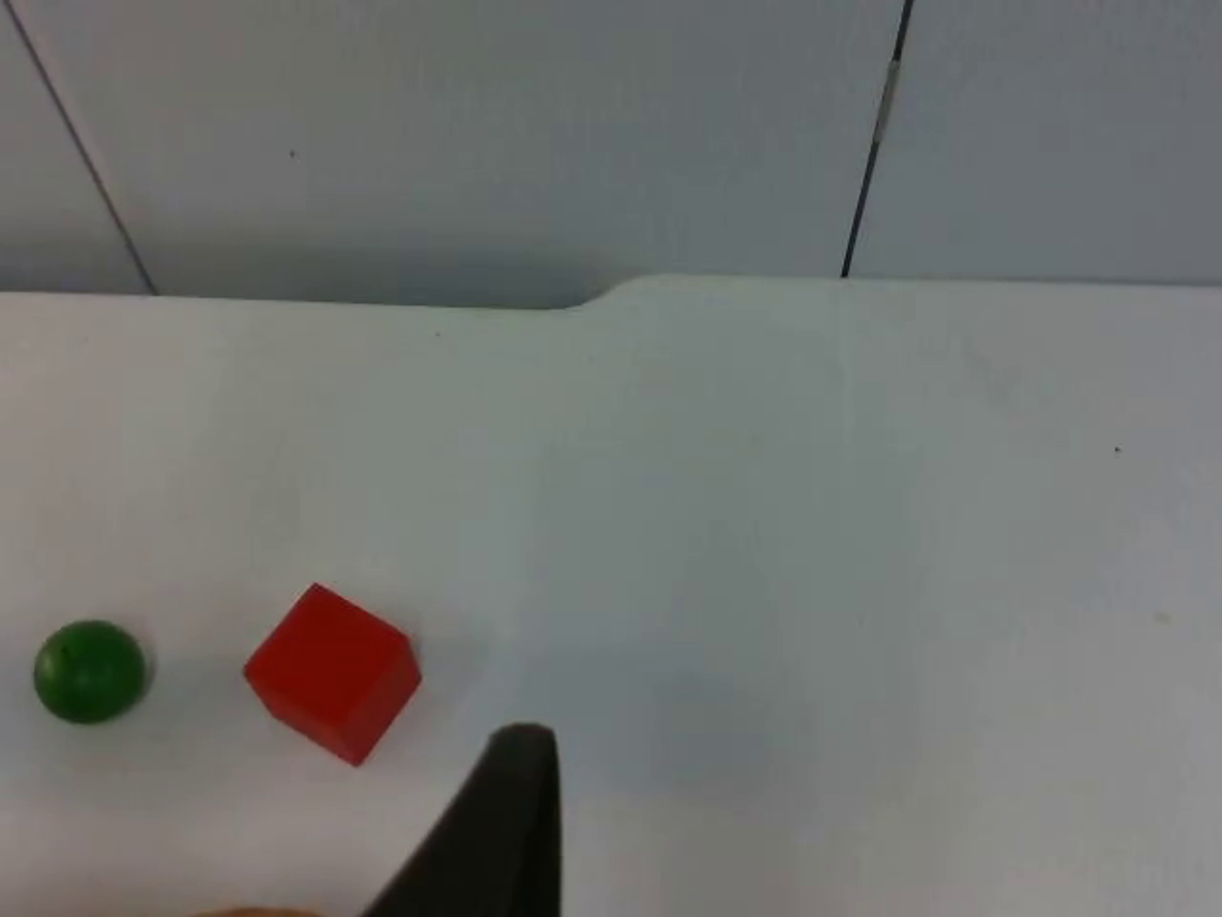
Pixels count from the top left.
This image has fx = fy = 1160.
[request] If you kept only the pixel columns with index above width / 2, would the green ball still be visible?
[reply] No
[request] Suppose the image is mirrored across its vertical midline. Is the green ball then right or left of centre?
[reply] Right
